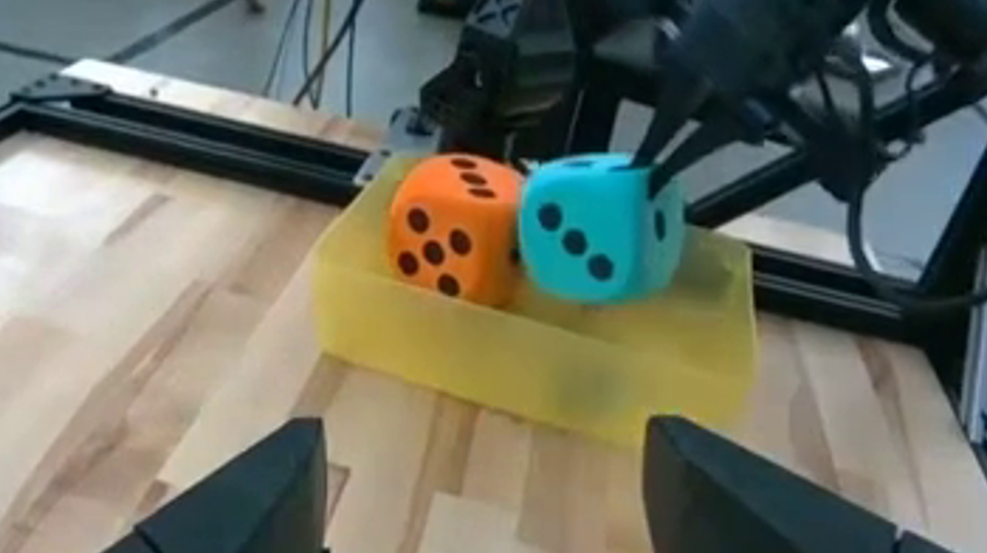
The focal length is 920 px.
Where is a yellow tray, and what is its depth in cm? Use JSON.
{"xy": [576, 365], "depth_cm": 50.1}
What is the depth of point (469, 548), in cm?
43.7
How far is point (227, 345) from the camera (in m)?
0.54
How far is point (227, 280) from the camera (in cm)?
60.4
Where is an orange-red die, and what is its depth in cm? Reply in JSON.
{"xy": [449, 238], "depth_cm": 56.2}
